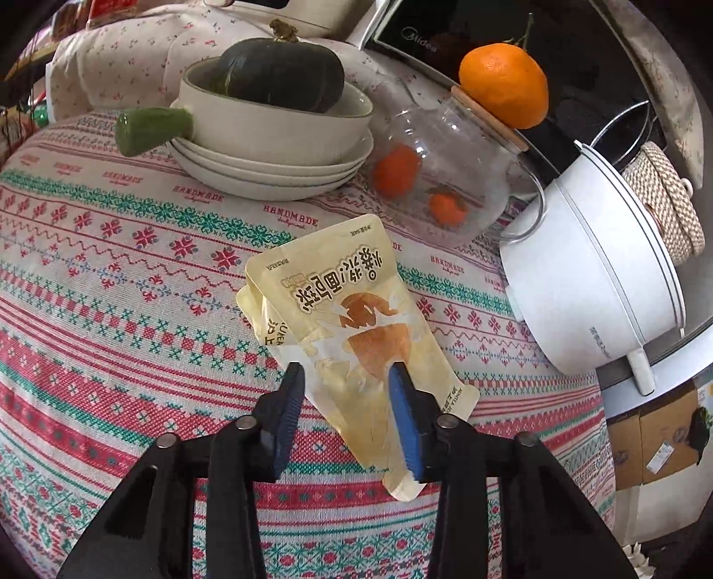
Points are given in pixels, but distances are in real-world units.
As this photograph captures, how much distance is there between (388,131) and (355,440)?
226 millimetres

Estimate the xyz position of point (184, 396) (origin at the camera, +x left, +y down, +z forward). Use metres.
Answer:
(0.074, 0.043, 0.101)

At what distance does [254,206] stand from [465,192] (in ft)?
0.580

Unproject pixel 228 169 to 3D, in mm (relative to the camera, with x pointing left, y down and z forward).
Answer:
(69, -75, 132)

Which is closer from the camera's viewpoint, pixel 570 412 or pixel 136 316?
pixel 136 316

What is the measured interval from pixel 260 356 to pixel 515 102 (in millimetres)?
231

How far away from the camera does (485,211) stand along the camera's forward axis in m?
0.224

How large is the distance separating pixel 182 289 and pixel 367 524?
155 millimetres

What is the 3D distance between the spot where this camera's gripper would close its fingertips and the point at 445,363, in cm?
7.1

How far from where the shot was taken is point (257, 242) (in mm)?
158

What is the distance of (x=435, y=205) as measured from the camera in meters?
0.236

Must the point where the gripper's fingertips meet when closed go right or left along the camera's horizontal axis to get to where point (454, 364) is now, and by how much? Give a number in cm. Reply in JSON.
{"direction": "right", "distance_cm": 7.4}

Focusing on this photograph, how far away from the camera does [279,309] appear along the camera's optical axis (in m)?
0.116

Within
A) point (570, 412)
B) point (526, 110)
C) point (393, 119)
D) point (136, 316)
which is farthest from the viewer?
point (570, 412)

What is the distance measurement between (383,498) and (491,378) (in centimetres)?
12.6

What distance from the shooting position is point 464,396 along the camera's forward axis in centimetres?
16.2

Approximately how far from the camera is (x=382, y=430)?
0.418 feet

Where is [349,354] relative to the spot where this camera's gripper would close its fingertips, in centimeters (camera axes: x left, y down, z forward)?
(-0.1, -0.8, 0.0)

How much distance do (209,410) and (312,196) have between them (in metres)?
0.160

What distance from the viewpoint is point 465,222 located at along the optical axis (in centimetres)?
24.1

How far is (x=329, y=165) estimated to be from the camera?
6.32 inches

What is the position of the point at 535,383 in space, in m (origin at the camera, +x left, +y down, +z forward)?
(-0.181, 0.080, 0.211)

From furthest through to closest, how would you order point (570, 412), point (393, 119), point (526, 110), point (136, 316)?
point (570, 412), point (393, 119), point (526, 110), point (136, 316)

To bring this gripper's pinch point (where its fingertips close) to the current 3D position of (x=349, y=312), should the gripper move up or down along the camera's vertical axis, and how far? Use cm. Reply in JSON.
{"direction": "up", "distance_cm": 2.9}

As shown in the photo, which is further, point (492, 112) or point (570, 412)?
point (570, 412)

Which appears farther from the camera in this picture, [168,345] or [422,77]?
[422,77]

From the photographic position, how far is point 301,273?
4.84 inches
